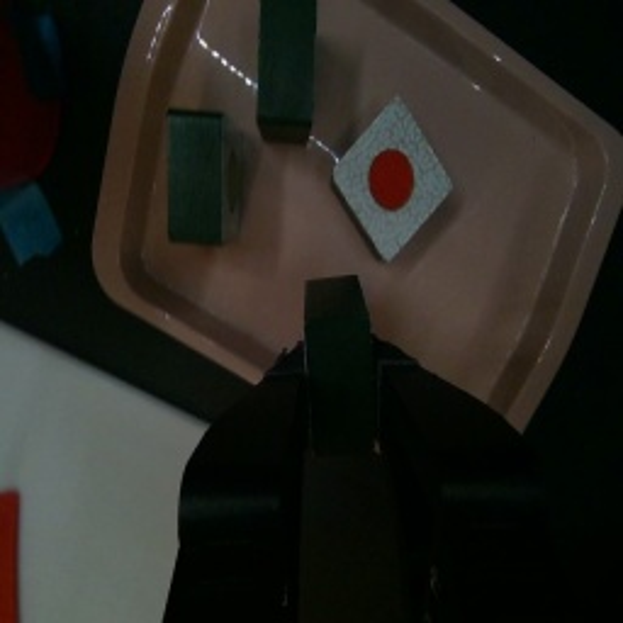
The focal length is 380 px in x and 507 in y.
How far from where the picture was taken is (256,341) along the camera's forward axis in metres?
0.186

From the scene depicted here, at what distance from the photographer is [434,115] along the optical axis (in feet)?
0.564

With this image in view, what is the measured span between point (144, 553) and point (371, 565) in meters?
0.123

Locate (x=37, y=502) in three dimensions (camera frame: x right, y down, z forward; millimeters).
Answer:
(-142, 73, 194)

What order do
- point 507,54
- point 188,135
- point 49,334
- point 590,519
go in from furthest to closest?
point 590,519
point 49,334
point 507,54
point 188,135

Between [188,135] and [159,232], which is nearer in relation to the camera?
[188,135]

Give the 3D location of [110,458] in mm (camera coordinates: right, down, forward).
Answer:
(-103, 56, 192)

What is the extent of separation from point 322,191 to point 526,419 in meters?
0.131

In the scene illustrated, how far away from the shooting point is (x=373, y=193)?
0.153m

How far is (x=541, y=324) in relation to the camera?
0.184 metres

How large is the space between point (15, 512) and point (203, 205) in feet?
0.546

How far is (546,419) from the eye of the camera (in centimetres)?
19.9

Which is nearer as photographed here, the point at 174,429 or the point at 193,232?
the point at 193,232

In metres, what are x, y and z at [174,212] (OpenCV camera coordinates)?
(-0.050, -0.027, 0.135)

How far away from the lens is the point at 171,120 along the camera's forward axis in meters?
0.130

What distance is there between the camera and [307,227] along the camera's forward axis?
178 millimetres

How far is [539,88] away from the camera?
16.4 cm

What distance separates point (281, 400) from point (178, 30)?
5.18 inches

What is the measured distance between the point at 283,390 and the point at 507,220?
0.448 ft

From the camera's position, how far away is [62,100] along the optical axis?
0.543 ft

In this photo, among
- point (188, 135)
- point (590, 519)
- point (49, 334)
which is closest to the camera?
point (188, 135)

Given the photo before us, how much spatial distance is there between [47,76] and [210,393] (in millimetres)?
122

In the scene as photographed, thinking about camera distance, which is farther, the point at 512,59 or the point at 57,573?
the point at 57,573
